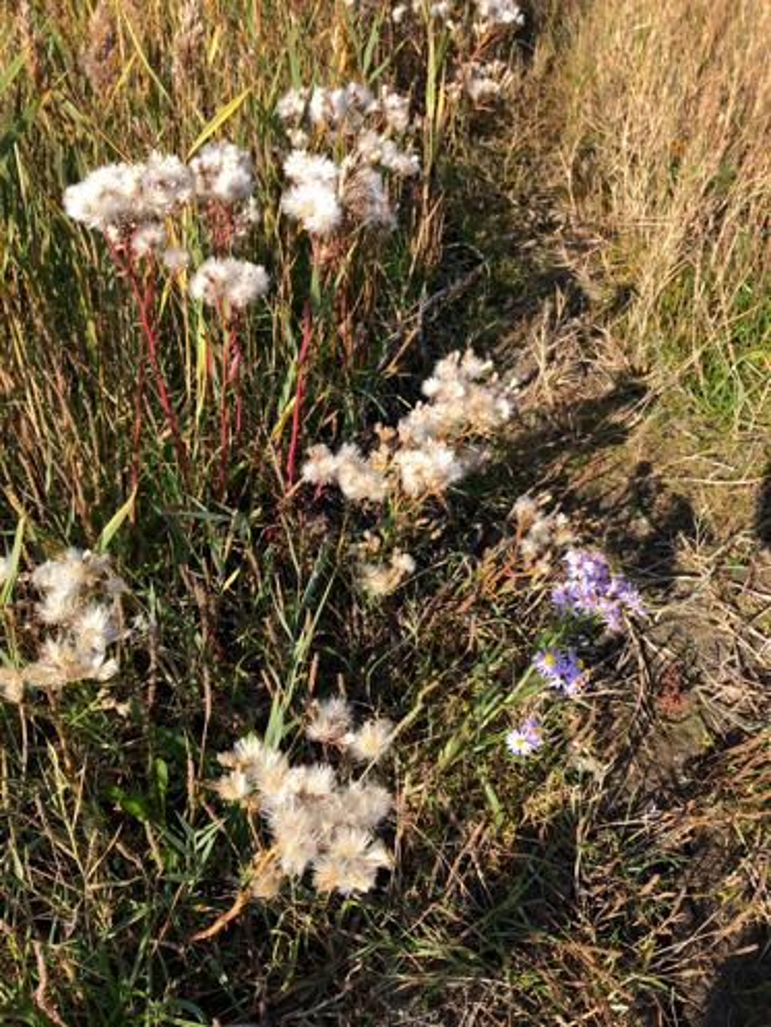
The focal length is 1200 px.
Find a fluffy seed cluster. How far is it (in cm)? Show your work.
Pixel: (422, 437)
Edge pixels: (313, 484), (505, 385)
Span in pixels = sqrt((505 - 313)^2 + (484 - 385)^2) = 216 px
True span: about 18.3 cm
Depth = focal length * true span / span in pixels = 1200 * 18.3 / 216 = 101.7 cm
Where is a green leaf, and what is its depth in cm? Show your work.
Pixel: (116, 521)
Edge pixels: (98, 550), (135, 486)
Span in pixels = sqrt((135 - 98)^2 + (550 - 486)^2) = 74 px
True span: about 5.3 cm
Depth = focal length * true span / span in pixels = 1200 * 5.3 / 74 = 85.9 cm
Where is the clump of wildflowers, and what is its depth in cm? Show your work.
Pixel: (315, 804)
Edge pixels: (317, 703), (321, 891)
Span in pixels = sqrt((321 - 317)^2 + (891 - 703)^2) = 188 px
True span: about 11.4 cm
Depth = focal length * true span / span in pixels = 1200 * 11.4 / 188 = 72.8 cm
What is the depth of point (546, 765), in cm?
100.1
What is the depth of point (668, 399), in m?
1.366
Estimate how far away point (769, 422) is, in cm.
132.8
